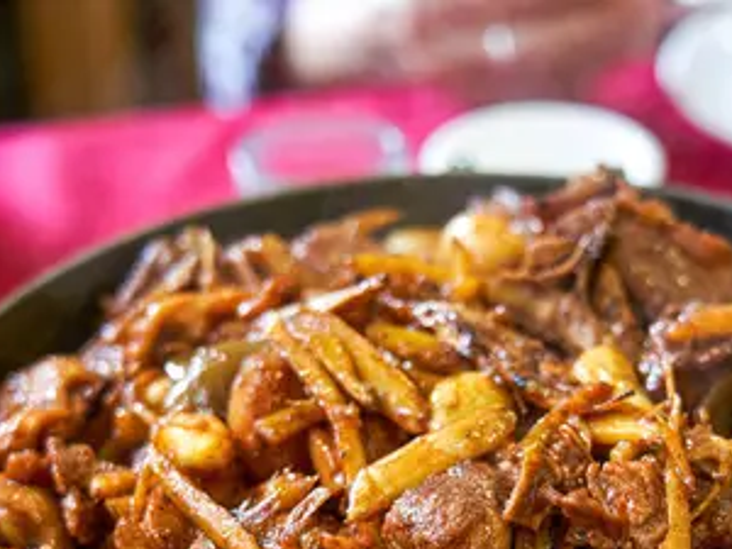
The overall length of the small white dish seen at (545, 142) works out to nine centimetres.
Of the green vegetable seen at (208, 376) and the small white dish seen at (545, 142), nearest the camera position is the green vegetable.
